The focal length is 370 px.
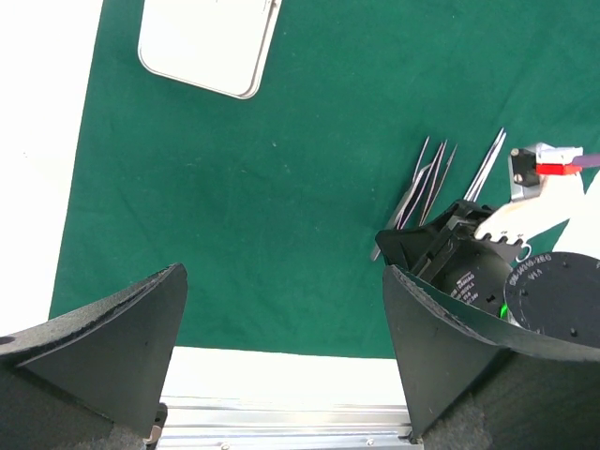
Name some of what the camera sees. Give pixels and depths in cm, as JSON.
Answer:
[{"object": "tweezers", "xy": [423, 192], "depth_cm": 41.0}, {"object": "tray", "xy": [208, 42], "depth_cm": 28.4}]

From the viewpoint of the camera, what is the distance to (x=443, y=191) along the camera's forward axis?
16.56 inches

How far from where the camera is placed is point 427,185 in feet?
1.336

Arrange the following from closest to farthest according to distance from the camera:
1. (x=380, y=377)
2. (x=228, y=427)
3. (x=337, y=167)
(x=337, y=167)
(x=228, y=427)
(x=380, y=377)

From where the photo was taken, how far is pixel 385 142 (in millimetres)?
370

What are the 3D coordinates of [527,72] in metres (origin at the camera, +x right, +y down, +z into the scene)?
(0.248, -0.169, 0.394)

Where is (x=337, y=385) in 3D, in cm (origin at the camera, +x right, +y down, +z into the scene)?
(5.3, 21.1, 49.6)

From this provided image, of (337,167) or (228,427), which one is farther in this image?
(228,427)

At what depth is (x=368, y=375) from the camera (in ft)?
1.671

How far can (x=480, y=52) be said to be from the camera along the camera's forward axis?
36.6 centimetres

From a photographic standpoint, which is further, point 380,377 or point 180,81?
point 380,377

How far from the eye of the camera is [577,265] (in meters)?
0.182

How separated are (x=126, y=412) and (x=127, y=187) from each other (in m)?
0.245

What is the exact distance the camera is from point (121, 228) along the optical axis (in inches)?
12.51

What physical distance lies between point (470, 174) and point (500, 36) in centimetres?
14.3

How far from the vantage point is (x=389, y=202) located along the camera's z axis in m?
0.401

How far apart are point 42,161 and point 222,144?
138 mm

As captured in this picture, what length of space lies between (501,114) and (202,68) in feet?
1.056
